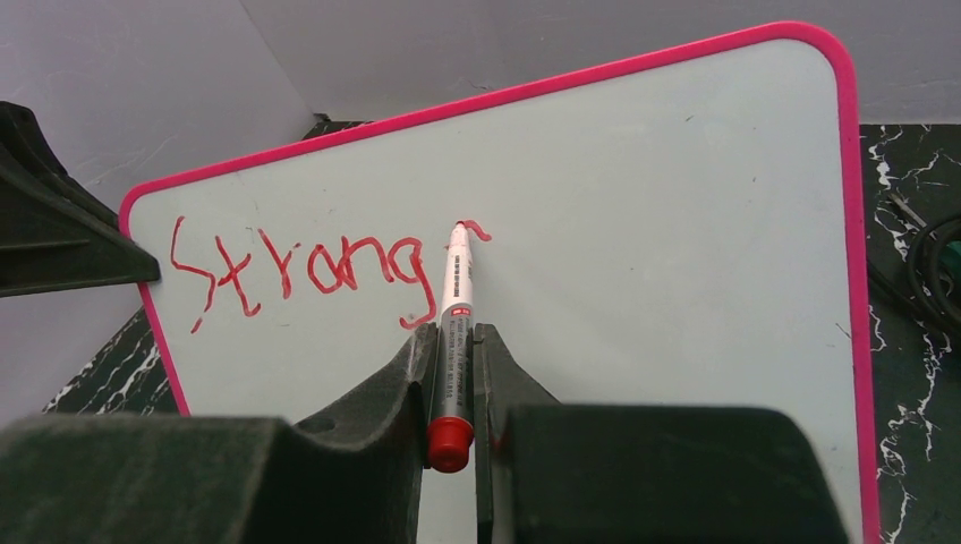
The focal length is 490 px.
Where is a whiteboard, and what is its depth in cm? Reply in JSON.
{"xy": [652, 172], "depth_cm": 19.8}
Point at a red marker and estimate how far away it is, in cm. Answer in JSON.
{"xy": [451, 414], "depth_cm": 10.8}
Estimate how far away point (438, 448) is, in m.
0.101
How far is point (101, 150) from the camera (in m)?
0.601
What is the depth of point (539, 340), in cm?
22.6
